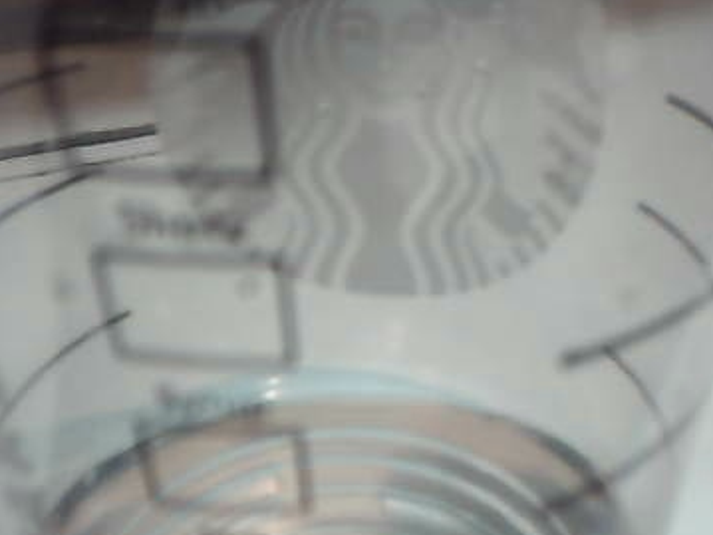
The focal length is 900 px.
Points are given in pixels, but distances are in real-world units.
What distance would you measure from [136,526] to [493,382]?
7.8 centimetres

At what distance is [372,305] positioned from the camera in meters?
0.22

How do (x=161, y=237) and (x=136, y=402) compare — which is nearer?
(x=136, y=402)

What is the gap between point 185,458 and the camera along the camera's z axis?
169 millimetres

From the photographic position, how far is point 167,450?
6.73 inches

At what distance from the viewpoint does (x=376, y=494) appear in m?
0.16

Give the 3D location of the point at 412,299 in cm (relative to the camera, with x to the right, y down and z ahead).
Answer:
(1.4, 0.8, 22.0)

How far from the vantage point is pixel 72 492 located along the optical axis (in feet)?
0.53

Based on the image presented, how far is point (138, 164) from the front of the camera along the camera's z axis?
0.955 ft

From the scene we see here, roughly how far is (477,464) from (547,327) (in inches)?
2.07

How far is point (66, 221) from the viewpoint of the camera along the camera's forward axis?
0.26 meters

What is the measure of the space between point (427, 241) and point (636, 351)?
6.9 centimetres

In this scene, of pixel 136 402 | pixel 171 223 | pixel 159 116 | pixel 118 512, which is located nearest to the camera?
pixel 118 512

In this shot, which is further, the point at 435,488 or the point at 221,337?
the point at 221,337

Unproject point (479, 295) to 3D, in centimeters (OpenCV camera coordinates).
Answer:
(3.1, 0.7, 22.2)

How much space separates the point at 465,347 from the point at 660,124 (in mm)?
170

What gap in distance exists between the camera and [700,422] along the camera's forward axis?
177 millimetres

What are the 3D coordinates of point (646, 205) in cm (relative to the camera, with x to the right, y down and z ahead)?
(8.7, -1.8, 26.9)

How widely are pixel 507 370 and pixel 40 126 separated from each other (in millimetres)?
204

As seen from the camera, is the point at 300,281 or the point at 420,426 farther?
the point at 300,281

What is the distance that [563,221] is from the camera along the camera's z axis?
258 millimetres

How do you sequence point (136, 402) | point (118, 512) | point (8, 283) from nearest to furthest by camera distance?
point (118, 512) → point (136, 402) → point (8, 283)
